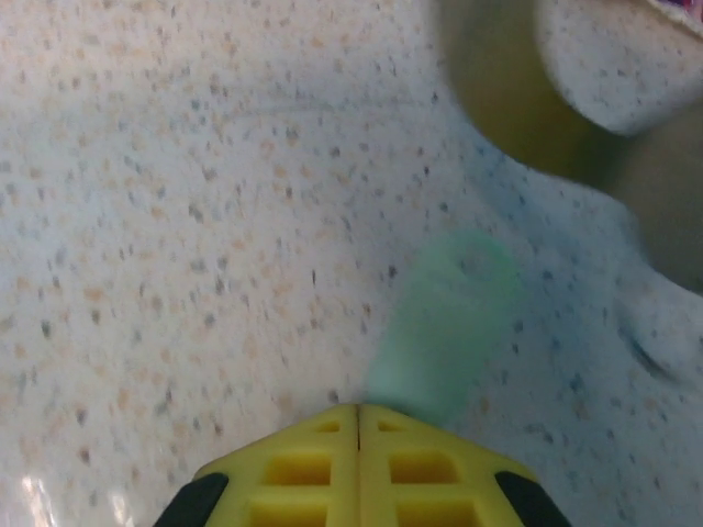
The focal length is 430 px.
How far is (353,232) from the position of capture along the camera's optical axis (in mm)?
119

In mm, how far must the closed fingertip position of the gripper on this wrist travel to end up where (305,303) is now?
33

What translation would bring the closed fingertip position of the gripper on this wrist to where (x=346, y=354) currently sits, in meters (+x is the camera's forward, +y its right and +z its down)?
(0.012, -0.003, -0.013)

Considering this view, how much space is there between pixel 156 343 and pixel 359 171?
0.072 metres

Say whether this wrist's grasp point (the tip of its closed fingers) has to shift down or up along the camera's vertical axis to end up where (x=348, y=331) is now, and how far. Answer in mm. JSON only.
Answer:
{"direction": "up", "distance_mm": 19}

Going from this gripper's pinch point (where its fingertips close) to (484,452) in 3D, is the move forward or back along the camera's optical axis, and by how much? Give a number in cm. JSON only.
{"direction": "back", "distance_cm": 2.4}

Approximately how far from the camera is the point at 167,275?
0.355 ft

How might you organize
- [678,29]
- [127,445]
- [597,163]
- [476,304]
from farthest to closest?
[678,29], [597,163], [476,304], [127,445]

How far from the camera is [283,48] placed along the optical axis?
14.3 cm

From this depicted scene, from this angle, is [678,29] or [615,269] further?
[678,29]

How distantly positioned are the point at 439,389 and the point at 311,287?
0.041 m

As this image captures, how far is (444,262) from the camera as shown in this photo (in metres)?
0.118

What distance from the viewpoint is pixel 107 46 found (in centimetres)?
13.5

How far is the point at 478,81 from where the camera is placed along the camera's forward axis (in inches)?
5.78

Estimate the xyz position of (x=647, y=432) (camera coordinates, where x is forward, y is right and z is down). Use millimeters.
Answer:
(106, 73, 41)

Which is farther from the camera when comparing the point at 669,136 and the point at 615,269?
the point at 669,136

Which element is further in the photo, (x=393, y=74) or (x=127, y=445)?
(x=393, y=74)

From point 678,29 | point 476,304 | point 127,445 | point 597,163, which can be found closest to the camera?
point 127,445

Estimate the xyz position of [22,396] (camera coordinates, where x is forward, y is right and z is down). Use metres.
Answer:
(0.094, -0.073, 0.028)

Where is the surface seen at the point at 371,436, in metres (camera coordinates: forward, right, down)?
(0.075, 0.003, 0.029)

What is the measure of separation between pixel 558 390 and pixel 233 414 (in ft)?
0.261

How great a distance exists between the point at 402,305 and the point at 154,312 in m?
0.062

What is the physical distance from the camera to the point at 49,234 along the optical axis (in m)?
0.109

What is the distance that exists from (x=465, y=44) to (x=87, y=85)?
126 millimetres

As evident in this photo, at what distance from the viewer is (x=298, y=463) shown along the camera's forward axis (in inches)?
2.82

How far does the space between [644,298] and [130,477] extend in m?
0.138

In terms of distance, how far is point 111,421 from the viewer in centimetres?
9.4
